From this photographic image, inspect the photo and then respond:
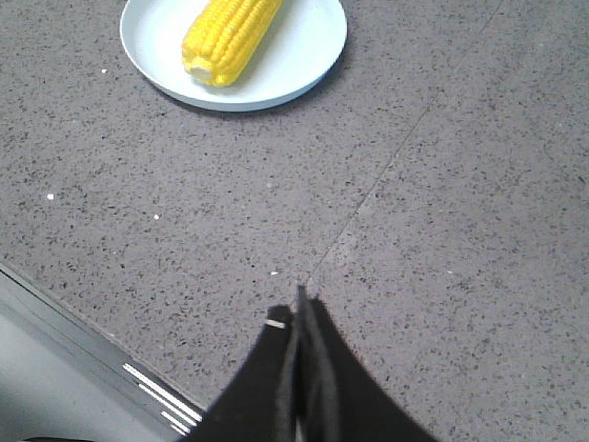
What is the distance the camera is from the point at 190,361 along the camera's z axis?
301mm

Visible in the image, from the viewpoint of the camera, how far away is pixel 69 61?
41.7 centimetres

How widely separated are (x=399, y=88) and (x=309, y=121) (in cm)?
8.4

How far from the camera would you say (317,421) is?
0.245 feet

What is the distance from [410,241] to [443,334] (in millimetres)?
64

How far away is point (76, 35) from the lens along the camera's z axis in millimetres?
434

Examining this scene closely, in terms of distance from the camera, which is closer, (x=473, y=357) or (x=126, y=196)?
(x=473, y=357)

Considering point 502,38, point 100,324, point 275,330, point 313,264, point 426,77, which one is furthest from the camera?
point 502,38

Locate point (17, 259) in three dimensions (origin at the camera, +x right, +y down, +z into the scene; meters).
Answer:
(-0.173, 0.024, 0.326)

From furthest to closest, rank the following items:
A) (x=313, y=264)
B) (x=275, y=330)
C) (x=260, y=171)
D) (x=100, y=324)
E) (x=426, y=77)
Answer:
(x=426, y=77) → (x=260, y=171) → (x=313, y=264) → (x=100, y=324) → (x=275, y=330)

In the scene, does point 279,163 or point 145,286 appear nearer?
point 145,286

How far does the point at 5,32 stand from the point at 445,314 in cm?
41.2

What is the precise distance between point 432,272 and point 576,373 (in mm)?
98

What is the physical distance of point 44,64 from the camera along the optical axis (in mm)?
414

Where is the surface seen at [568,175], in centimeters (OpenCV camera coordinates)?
(20.2, -3.4, 38.5)

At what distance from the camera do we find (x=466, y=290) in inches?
13.10

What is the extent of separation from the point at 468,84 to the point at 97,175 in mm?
301

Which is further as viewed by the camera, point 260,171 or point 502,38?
point 502,38

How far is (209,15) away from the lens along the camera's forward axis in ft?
1.250

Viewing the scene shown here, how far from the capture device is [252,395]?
0.258 ft

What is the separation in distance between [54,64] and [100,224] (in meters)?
0.161

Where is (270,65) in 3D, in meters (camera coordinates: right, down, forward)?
(-0.020, -0.128, 0.423)

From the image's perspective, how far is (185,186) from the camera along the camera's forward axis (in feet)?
1.186
